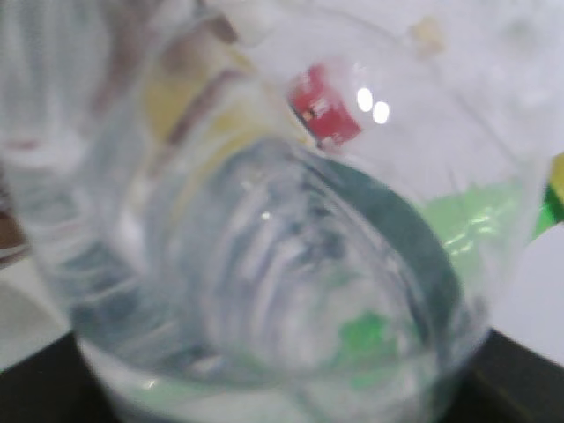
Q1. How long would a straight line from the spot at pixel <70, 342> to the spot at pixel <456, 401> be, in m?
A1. I get 0.064 m.

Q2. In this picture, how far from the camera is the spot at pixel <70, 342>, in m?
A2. Somewhere near 0.077 m.

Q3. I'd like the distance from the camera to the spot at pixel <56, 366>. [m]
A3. Somewhere near 0.070 m.

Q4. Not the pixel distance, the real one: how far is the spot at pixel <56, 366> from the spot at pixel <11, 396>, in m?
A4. Best guess: 0.009 m.

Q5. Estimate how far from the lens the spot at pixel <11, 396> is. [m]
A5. Somewhere near 0.061 m.

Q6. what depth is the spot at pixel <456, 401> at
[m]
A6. Roughly 0.062 m.

